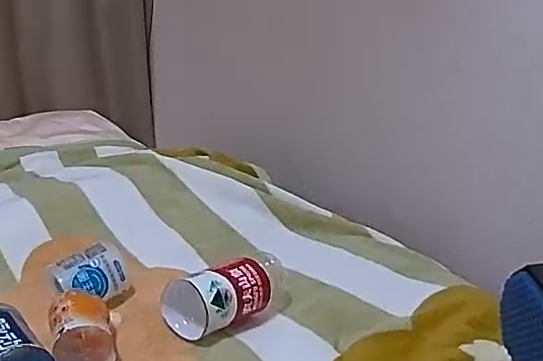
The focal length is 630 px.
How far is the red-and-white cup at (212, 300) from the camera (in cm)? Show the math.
Physical size ≈ 11.5 cm
Endpoints: (162, 317), (274, 281)
Apparent size = √((274 − 162)² + (317 − 281)²) = 118 px
Distance = focal length × physical size ÷ apparent size = 630 × 11.5 ÷ 118 = 61.4 cm
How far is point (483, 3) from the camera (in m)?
0.754
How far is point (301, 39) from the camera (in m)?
1.026
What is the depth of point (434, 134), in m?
0.841
